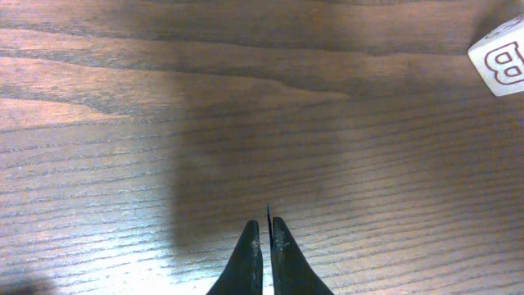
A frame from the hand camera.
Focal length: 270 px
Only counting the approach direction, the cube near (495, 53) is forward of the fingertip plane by 6.3 centimetres.
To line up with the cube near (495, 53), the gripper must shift right.
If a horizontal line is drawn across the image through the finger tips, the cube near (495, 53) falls above it.
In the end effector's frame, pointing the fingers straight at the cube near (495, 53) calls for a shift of 11.4 centimetres right and 5.9 centimetres up.
